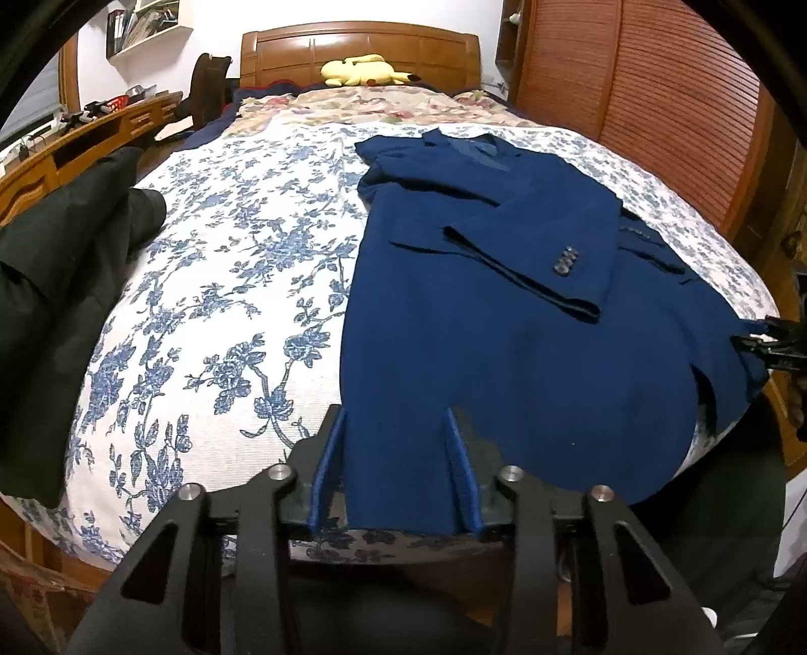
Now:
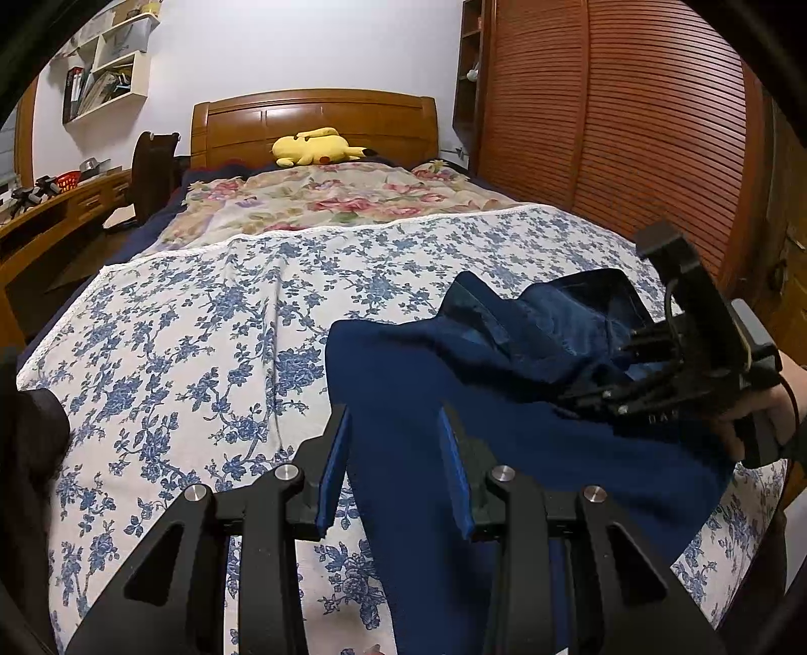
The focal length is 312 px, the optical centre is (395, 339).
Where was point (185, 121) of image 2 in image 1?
[234, 49]
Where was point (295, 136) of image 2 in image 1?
[343, 61]
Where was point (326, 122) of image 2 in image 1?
[372, 50]
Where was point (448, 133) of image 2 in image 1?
[491, 69]
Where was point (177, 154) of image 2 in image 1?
[228, 76]
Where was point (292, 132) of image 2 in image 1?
[340, 58]
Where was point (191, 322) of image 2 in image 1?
[273, 164]
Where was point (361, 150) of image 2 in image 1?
[406, 75]
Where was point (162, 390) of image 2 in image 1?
[252, 192]
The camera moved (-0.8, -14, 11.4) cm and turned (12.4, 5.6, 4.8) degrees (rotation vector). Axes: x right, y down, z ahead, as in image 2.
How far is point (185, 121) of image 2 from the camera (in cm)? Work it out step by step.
In image 1: (234, 49)
Lens distortion: too large to triangulate
Depth ≈ 103.7 cm
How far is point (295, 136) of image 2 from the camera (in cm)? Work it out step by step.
In image 1: (343, 61)
Lens distortion: too large to triangulate
Depth ≈ 121.2 cm
